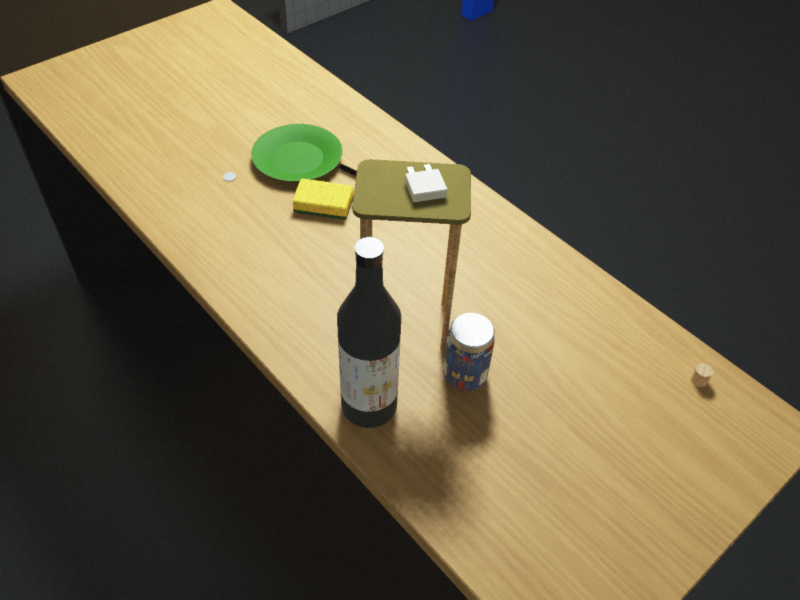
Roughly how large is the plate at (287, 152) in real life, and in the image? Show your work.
Real size ≈ 16.0 cm
Opposite edges: (251, 152), (342, 152)
Size in the image = 342 - 251 = 91 px
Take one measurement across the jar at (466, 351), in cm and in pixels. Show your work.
Real size ≈ 6.0 cm
Opposite edges: (446, 347), (491, 356)
Size in the image = √((491 - 446)² + (356 - 347)²) = 46 px
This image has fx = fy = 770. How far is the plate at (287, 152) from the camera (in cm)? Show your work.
Distance = focal length · real size / size in the image = 770 · 16.0 / 91 = 135.4 cm
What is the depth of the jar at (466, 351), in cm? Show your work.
Distance = focal length · real size / size in the image = 770 · 6.0 / 46 = 100.4 cm
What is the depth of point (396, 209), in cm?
91.6
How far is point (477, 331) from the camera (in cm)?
100.4
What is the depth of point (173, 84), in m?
1.517
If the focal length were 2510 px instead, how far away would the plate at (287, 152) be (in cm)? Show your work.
Distance = focal length · real size / size in the image = 2510 · 16.0 / 91 = 441.3 cm
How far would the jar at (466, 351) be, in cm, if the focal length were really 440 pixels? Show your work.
Distance = focal length · real size / size in the image = 440 · 6.0 / 46 = 57.4 cm
